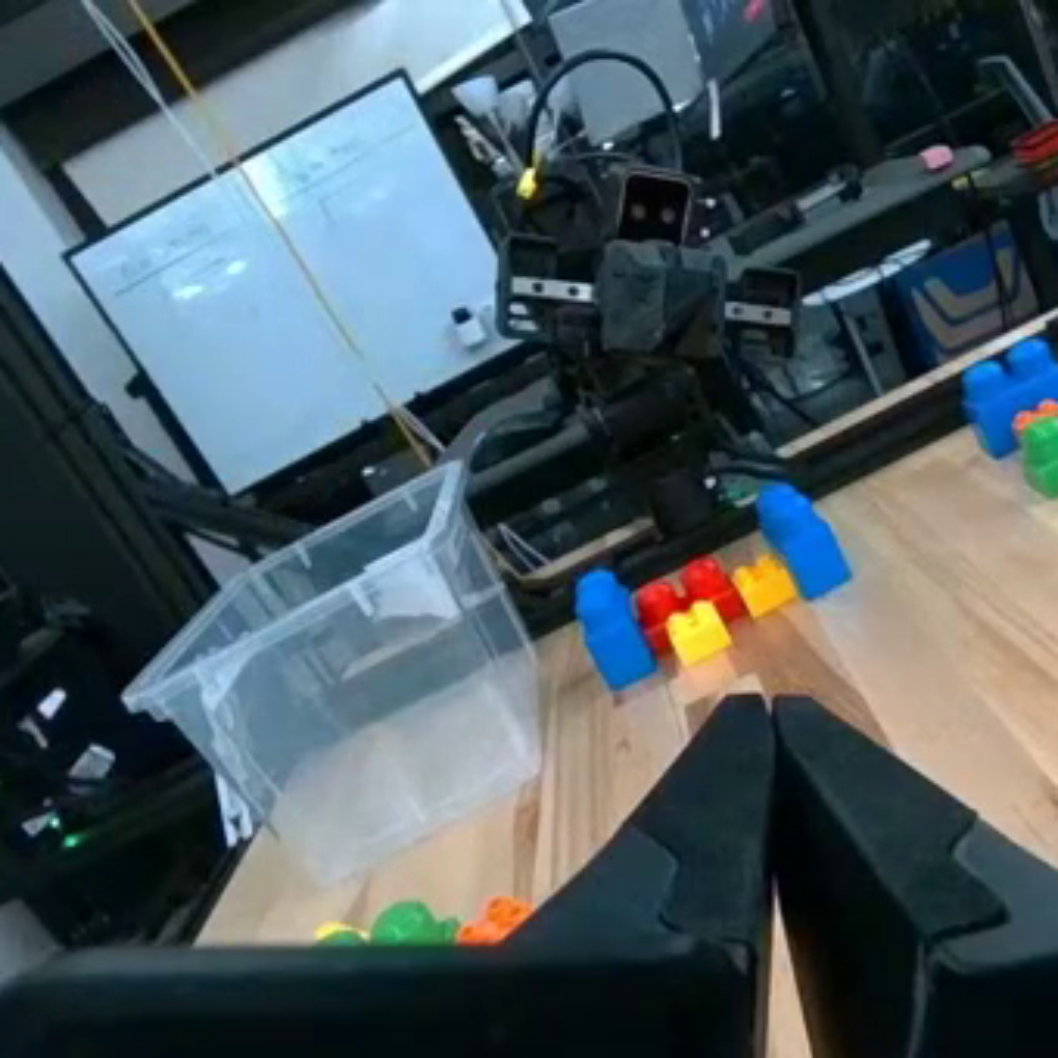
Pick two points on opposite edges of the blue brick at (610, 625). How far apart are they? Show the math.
Physical size ≈ 7.2 cm
Endpoints: (591, 574), (632, 682)
Apparent size = √((632 − 591)² + (682 − 574)²) = 116 px
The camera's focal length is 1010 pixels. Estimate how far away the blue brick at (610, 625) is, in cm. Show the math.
Depth = focal length × physical size ÷ apparent size = 1010 × 7.2 ÷ 116 = 62.7 cm
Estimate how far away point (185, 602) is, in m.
0.74
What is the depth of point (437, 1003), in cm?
3.5
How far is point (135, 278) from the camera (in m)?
3.29
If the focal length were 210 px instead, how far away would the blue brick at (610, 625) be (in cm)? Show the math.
Depth = focal length × physical size ÷ apparent size = 210 × 7.2 ÷ 116 = 13.0 cm
